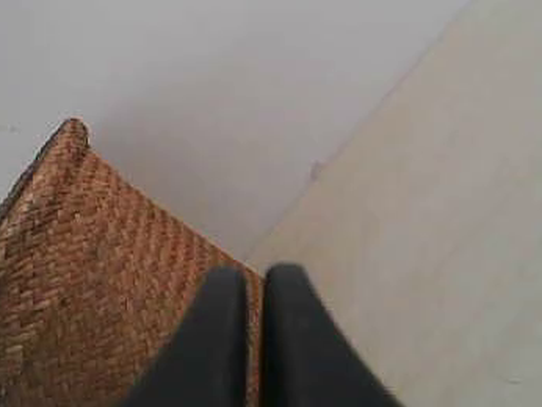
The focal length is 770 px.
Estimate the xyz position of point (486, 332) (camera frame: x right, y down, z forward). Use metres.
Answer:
(0.118, 0.070, 0.438)

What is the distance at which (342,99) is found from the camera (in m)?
0.72

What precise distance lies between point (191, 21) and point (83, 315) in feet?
0.93

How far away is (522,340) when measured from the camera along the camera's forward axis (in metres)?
0.41

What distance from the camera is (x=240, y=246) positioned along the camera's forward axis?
0.81 metres

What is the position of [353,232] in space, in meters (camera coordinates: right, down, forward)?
(0.067, 0.023, 0.641)

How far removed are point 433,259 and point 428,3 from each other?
25.9cm

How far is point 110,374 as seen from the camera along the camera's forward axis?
52.7cm

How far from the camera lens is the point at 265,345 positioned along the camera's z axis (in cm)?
9.9

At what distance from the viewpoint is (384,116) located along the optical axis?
703 millimetres

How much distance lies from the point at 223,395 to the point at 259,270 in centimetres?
69.8

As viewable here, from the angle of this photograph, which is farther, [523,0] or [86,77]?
[86,77]

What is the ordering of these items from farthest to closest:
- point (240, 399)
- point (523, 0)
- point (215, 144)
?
point (215, 144), point (523, 0), point (240, 399)

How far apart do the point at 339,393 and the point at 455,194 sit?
468 millimetres

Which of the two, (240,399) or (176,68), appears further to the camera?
(176,68)

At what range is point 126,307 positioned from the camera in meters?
0.54

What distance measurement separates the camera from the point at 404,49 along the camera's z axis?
0.69m

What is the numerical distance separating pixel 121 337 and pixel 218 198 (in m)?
0.27

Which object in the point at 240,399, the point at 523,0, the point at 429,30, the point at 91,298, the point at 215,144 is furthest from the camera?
the point at 215,144

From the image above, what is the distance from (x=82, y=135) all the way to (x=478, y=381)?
1.076ft

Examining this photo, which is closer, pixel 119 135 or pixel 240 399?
pixel 240 399

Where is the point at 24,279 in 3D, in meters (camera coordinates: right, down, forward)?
(-0.156, 0.047, 0.494)

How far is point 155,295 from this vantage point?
1.817 feet
